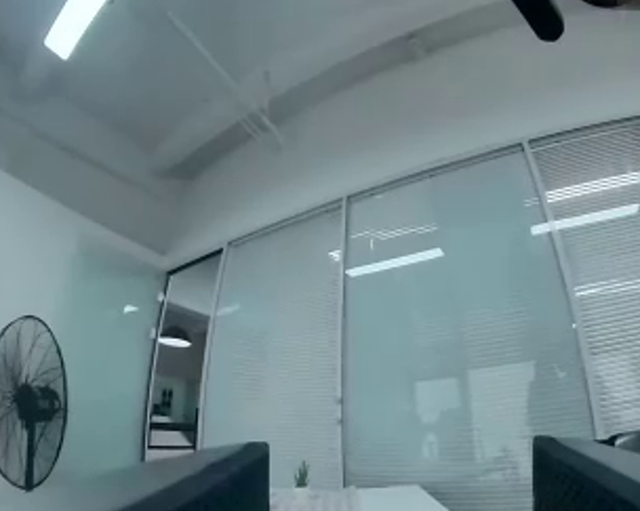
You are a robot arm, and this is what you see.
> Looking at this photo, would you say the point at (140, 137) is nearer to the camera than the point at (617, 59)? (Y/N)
N
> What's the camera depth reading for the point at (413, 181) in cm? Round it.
177
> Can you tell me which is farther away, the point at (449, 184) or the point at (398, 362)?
point at (449, 184)
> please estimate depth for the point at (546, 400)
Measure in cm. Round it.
91
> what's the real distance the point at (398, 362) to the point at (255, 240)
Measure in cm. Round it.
149
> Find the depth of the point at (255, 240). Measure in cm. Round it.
245
